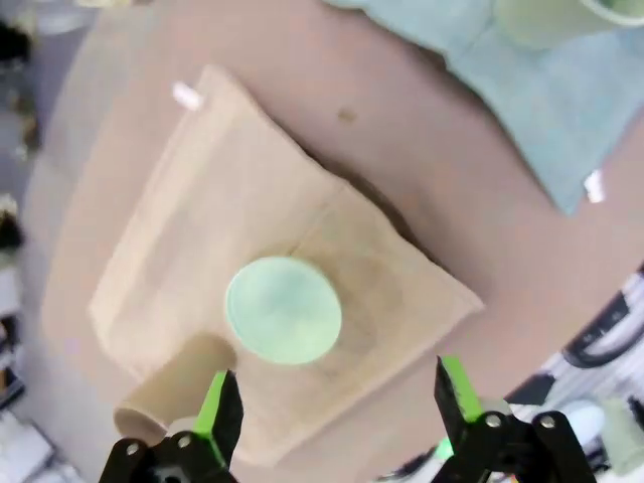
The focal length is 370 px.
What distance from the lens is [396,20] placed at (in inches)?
10.56

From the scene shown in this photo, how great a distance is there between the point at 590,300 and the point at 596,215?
3.87 inches

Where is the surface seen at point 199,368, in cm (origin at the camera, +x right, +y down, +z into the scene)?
(-12.9, 13.0, 36.2)

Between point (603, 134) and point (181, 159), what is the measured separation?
43.4 cm

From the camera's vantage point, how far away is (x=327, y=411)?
1.365 ft

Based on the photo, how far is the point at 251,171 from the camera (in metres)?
0.344

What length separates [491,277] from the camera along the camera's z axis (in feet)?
1.138

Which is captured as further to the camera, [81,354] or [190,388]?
[81,354]

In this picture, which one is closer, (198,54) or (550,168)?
(550,168)

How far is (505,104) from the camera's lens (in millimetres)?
277

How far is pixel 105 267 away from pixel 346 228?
1.081 feet

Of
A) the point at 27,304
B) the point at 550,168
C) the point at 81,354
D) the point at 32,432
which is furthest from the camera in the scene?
the point at 32,432

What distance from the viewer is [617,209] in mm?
297

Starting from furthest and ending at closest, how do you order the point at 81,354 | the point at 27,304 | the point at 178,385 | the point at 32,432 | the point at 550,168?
the point at 32,432, the point at 27,304, the point at 81,354, the point at 178,385, the point at 550,168

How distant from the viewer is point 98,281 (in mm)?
445

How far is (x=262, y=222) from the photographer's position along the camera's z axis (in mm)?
366

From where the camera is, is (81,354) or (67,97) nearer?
(81,354)

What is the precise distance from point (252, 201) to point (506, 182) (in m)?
0.251

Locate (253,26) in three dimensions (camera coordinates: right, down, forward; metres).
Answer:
(-0.066, -0.217, 0.310)

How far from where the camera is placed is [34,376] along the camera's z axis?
205.4 centimetres

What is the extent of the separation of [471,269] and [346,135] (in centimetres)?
18.1

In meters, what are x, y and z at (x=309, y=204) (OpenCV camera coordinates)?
(-0.010, -0.041, 0.350)

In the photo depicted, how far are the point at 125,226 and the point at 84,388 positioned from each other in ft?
7.200
